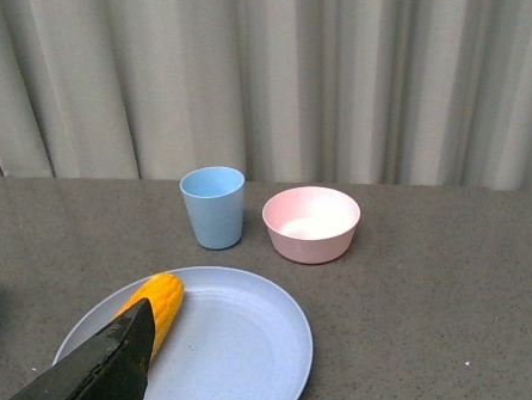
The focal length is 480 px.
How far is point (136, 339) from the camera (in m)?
0.090
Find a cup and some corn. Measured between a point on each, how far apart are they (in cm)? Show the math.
Cup: at (214, 234), depth: about 57.7 cm
Corn: at (164, 288), depth: about 46.6 cm
Offset in the image plane: about 5.4 cm
Depth offset = 57.7 - 46.6 = 11.1 cm
Total distance = sqrt(offset in the image plane^2 + depth offset^2) = sqrt(5.4^2 + 11.1^2) = 12.3 cm
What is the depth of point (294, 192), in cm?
63.8
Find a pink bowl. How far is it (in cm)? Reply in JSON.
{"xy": [313, 221], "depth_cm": 63.5}
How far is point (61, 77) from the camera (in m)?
0.659
